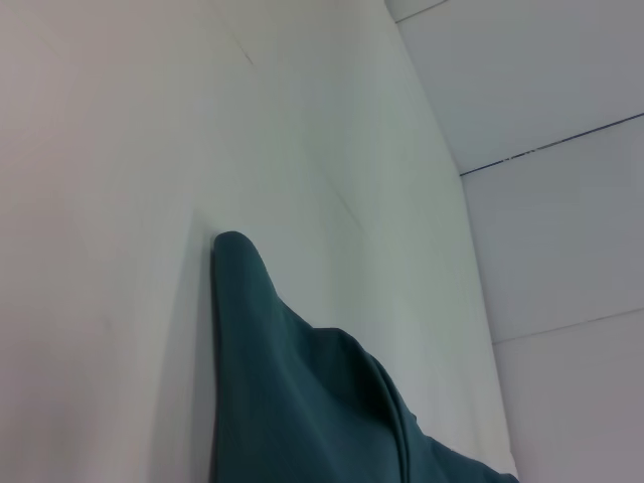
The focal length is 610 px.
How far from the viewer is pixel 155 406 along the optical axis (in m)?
0.218

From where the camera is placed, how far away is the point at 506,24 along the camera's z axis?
3.243ft

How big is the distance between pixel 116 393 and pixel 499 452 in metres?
0.732

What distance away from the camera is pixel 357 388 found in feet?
1.051

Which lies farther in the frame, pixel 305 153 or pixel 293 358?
pixel 305 153

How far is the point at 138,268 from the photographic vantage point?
9.06 inches

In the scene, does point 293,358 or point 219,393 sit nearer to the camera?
point 219,393

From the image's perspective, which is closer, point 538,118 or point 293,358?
point 293,358

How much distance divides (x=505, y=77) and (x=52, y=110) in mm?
984

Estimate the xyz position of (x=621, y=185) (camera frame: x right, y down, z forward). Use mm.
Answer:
(532, -105, 1079)

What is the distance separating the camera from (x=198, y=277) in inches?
10.47

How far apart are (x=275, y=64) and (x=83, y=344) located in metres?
0.288

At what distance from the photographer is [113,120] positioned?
0.242m

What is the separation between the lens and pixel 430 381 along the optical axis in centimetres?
58.5

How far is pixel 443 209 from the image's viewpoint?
941mm

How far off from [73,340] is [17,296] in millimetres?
23

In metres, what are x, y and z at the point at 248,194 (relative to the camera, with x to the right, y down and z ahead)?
(-0.037, -0.028, 0.333)
